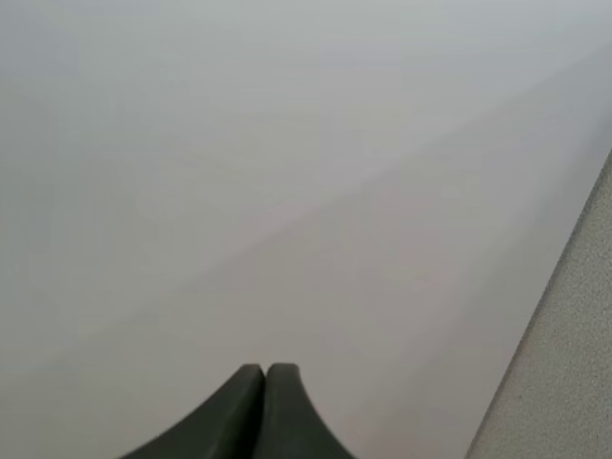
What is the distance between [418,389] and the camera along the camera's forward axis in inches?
20.01

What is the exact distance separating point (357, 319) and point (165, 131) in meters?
0.232

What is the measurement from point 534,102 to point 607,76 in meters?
0.067

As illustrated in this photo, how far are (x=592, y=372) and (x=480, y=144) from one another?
0.242 m

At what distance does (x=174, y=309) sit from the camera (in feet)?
1.257

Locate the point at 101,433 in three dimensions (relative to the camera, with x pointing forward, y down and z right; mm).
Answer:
(421, 177, -178)

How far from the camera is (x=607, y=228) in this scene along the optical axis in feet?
1.395

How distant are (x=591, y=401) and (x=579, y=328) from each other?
0.221 feet

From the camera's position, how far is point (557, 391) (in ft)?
1.544

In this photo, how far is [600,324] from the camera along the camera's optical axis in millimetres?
430

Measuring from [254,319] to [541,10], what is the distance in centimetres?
31.9

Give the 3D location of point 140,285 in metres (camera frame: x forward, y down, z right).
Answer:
(0.365, 0.042, -0.123)

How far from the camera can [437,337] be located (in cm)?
47.8

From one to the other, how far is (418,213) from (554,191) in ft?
0.439

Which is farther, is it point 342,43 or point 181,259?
point 181,259

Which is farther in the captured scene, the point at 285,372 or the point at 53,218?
the point at 53,218

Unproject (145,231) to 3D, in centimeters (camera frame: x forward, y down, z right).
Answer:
(34.6, 0.2, -11.2)

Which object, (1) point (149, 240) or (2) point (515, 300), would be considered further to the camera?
(2) point (515, 300)

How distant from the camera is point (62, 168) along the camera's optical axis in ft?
1.025

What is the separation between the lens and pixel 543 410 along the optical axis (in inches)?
19.16

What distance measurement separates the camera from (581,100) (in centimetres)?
39.0

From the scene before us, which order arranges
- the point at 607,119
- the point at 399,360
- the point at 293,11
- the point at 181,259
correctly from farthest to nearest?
the point at 399,360 > the point at 607,119 > the point at 181,259 > the point at 293,11

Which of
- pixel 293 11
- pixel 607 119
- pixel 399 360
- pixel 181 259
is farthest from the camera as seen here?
pixel 399 360
